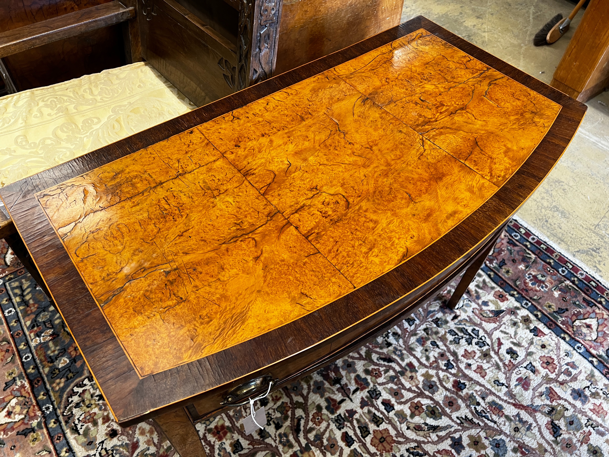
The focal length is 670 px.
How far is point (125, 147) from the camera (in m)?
1.15
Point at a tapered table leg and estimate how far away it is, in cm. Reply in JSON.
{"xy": [472, 270], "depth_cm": 143.4}
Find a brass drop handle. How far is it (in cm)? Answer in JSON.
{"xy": [248, 391], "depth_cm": 98.1}
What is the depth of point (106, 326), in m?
0.94
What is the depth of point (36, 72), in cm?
160.1
